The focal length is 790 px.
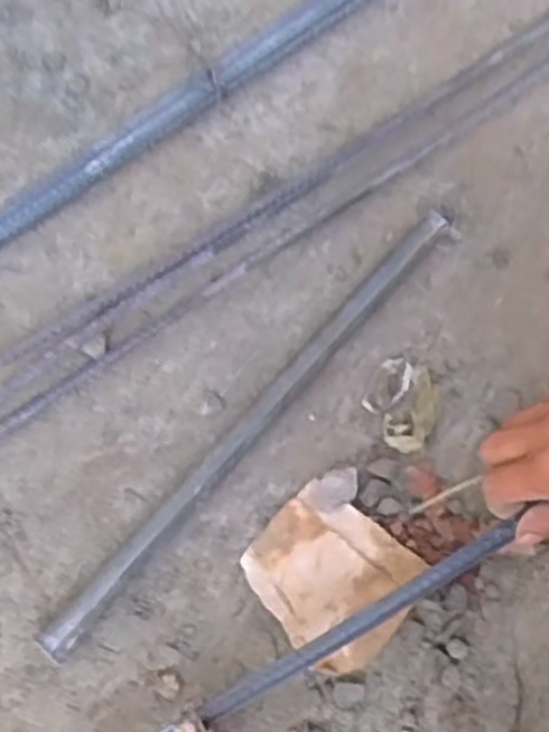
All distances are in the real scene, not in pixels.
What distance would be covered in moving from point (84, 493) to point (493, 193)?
36.7cm

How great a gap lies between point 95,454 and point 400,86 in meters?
0.36

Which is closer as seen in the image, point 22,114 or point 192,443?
point 192,443

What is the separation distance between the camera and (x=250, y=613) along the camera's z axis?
0.51 metres

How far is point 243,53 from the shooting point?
0.61 meters

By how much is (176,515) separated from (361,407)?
15.1 centimetres

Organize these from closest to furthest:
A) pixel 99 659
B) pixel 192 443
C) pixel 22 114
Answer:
pixel 99 659 < pixel 192 443 < pixel 22 114

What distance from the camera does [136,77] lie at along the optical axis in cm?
62.1

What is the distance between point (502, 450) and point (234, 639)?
0.684 feet

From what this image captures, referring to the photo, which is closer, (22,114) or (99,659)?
(99,659)

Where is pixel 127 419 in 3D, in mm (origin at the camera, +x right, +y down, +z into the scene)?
(-103, 38, 546)

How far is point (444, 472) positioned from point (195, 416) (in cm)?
17.6

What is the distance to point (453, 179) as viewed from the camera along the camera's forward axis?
602 mm

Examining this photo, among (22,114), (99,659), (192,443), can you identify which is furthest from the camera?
(22,114)

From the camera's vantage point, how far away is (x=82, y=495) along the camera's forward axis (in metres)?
0.52

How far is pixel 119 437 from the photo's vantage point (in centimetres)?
54.1

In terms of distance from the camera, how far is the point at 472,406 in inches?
21.99

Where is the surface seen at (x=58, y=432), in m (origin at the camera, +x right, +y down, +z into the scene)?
(-0.148, 0.046, 0.534)

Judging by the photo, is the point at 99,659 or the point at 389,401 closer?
the point at 99,659

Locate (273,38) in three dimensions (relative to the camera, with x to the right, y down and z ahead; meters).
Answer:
(-0.001, -0.242, 0.612)

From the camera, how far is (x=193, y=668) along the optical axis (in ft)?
1.60

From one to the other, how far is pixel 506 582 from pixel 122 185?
0.39m

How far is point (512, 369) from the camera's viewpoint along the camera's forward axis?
562 millimetres
